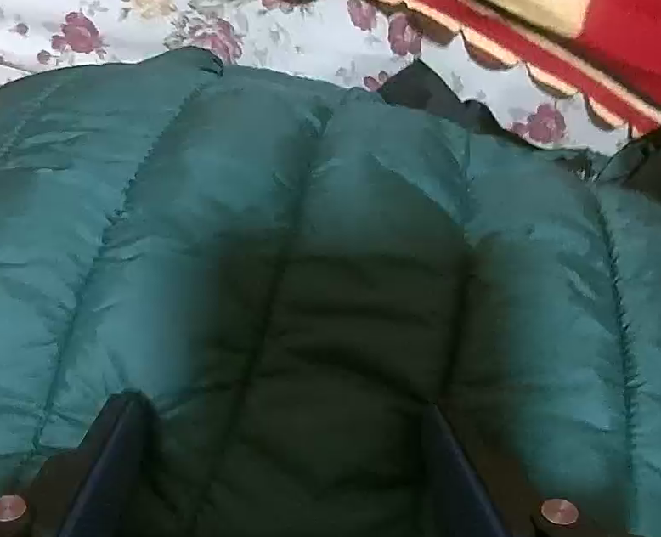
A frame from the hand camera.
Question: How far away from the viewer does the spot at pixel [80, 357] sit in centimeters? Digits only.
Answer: 11.5

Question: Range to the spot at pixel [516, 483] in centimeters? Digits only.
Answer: 8.3

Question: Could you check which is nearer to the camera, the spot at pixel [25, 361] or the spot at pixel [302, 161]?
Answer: spot at pixel [25, 361]

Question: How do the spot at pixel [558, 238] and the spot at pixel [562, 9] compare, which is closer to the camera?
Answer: spot at pixel [558, 238]

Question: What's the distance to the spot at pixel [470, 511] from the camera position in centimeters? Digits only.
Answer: 8.4

